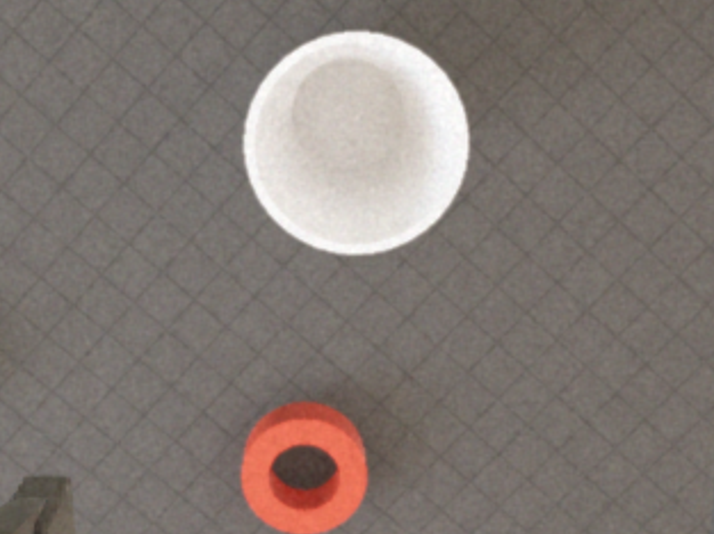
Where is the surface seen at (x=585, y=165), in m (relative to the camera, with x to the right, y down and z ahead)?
(0.098, -0.044, 0.452)

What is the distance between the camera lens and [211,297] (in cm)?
46.1

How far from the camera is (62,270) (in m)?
0.45

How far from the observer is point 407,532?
0.49m

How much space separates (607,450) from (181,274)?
0.21m

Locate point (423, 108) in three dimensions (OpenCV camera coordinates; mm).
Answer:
(25, -61, 399)

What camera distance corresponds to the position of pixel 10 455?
0.48 metres

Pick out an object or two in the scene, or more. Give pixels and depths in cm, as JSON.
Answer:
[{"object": "cup", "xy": [357, 142], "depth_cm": 44.1}]

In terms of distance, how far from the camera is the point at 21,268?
45.3cm

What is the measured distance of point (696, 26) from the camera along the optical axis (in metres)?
0.44

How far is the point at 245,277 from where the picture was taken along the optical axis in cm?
45.9

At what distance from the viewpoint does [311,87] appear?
0.43m
